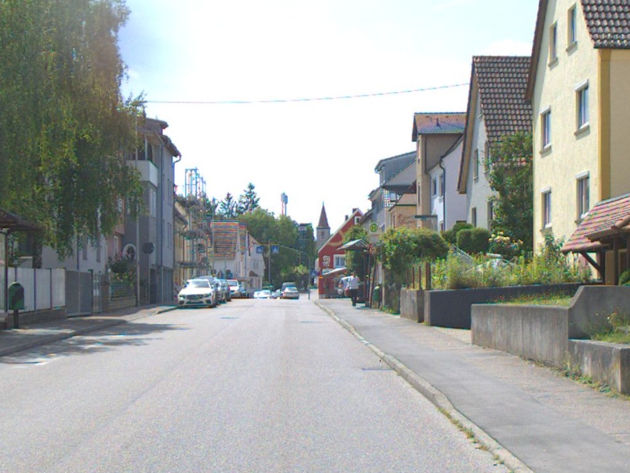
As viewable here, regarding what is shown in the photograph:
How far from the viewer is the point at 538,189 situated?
4282cm

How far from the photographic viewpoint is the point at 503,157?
48.2m

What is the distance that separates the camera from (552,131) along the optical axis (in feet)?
134

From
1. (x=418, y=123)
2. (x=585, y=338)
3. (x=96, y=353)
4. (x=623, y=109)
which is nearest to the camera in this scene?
(x=585, y=338)

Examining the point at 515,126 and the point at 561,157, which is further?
the point at 515,126

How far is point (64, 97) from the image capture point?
3061cm

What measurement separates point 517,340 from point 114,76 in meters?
23.1

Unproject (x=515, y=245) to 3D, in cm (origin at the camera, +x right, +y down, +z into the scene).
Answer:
(695, 32, 3908)

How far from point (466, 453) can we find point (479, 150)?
46353mm

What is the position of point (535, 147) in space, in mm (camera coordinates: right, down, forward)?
(8455, -3228, 43359)

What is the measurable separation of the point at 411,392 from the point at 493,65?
41676mm

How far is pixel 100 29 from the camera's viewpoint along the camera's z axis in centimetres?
3735

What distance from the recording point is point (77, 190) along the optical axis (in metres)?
38.6

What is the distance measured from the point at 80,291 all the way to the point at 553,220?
58.7 feet

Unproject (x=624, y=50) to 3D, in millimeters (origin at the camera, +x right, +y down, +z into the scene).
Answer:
(9507, -5430, 34844)

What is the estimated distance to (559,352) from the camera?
16.7m

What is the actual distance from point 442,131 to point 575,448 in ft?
208

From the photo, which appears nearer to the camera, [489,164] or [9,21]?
[9,21]

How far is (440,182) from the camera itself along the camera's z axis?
68.8 metres

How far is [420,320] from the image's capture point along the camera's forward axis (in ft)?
109

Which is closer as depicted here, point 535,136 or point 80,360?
point 80,360

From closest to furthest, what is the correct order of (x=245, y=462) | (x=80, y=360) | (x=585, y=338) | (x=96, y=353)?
(x=245, y=462)
(x=585, y=338)
(x=80, y=360)
(x=96, y=353)

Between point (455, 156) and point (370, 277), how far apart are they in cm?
1302
